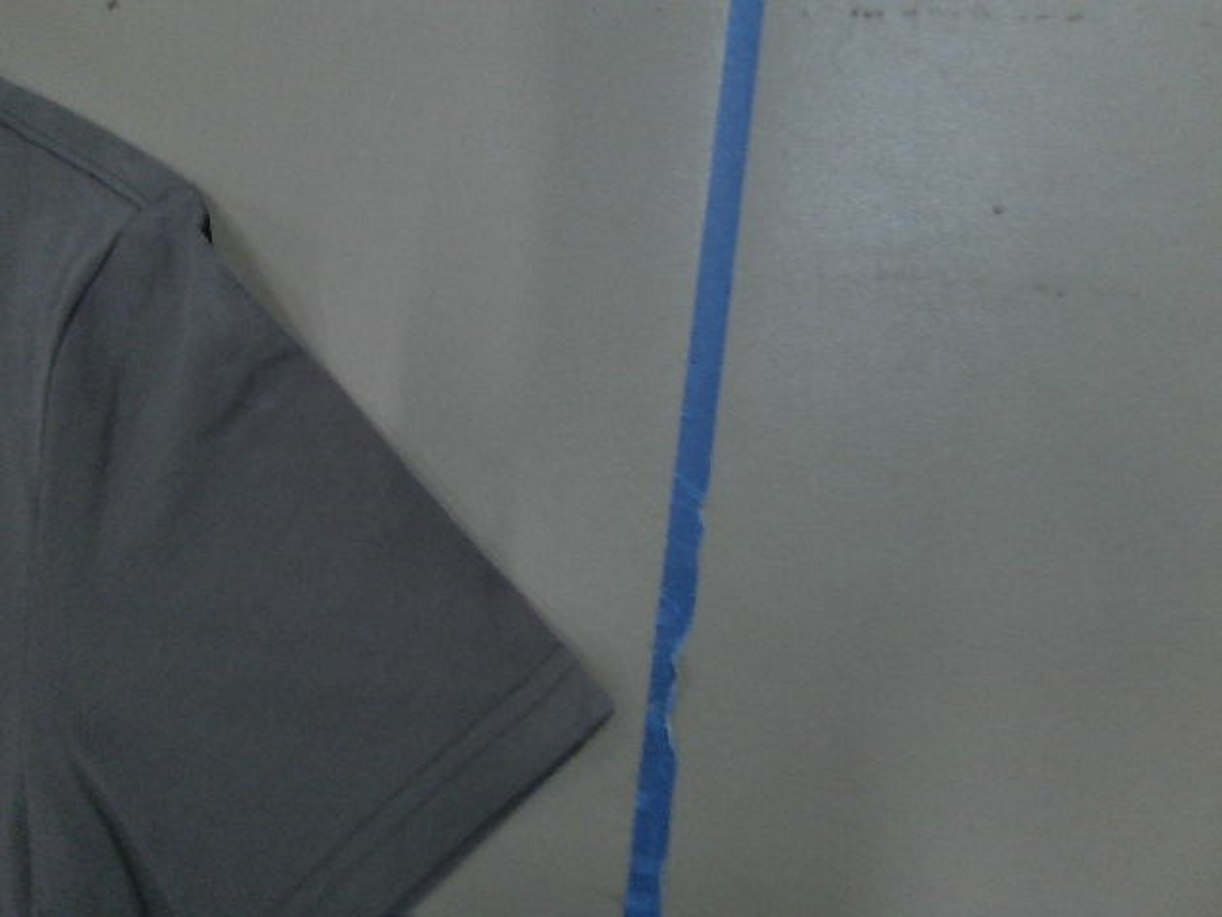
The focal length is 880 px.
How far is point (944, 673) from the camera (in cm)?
23.0
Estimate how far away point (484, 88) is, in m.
0.274
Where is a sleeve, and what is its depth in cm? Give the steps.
Location: (302, 688)
Edges: (48, 403), (435, 873)
Span in pixels = sqrt((435 - 48)^2 + (873 - 403)^2) = 609 px
Actual span ≈ 19.0 cm
Distance = focal length * actual span / span in pixels = 880 * 19.0 / 609 = 27.5 cm
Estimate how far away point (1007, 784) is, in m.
0.225
